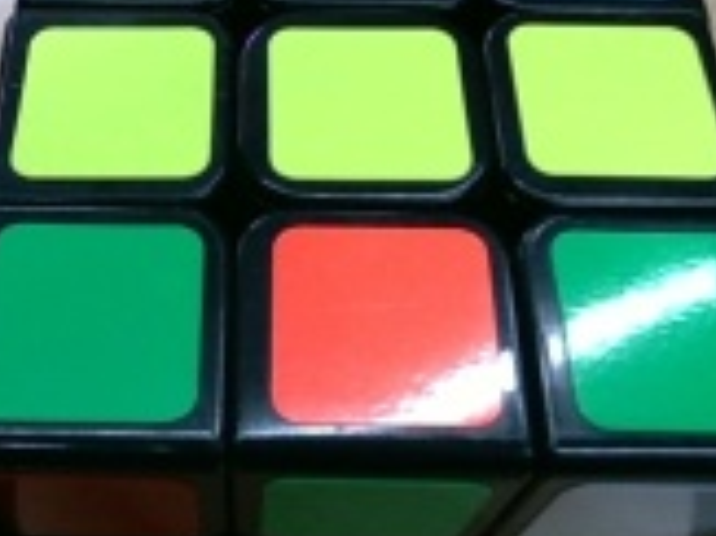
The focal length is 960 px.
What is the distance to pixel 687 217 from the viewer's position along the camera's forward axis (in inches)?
2.52

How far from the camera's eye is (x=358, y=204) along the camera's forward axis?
0.062 m

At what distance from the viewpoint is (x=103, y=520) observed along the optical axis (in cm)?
6.0

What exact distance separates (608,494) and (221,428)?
0.92 inches

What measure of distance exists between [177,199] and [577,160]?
0.026 m

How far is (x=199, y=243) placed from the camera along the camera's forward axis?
59 mm

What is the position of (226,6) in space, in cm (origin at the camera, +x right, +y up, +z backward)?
(-1.0, 2.0, -7.2)

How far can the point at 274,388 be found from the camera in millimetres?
54

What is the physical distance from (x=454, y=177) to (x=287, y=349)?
0.66 inches

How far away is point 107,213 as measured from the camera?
60 millimetres

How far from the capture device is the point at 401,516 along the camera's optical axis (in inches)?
2.39

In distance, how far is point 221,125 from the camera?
6.5 cm

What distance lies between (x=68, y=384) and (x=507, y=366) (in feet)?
0.084

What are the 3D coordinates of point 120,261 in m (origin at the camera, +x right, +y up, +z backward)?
(-0.015, 0.000, -0.058)

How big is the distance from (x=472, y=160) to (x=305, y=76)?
0.013 m

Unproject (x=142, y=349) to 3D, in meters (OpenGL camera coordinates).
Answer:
(-0.013, -0.005, -0.055)

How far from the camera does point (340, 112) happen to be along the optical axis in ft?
0.217
